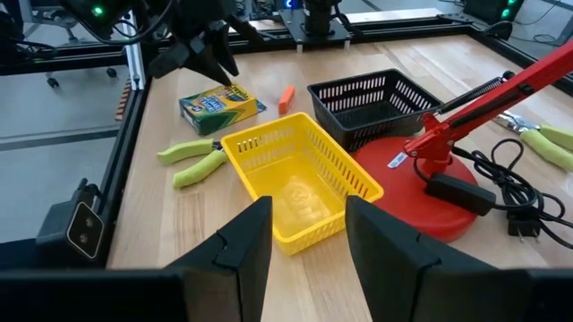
longest extent of the yellow-and-green Crayola box = 105 millimetres.
camera-to-yellow tray distance = 375 millimetres.
lens-to-pliers near x=185, y=150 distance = 383 millimetres.
